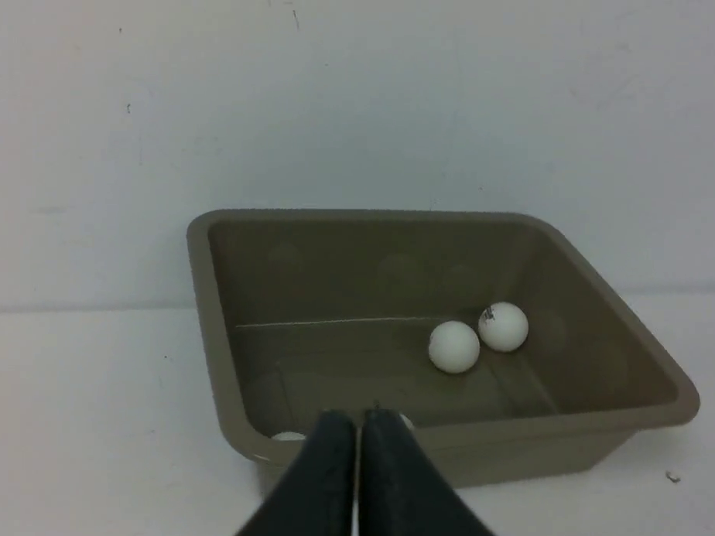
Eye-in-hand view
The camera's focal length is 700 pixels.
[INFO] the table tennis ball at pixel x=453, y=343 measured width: 40 mm.
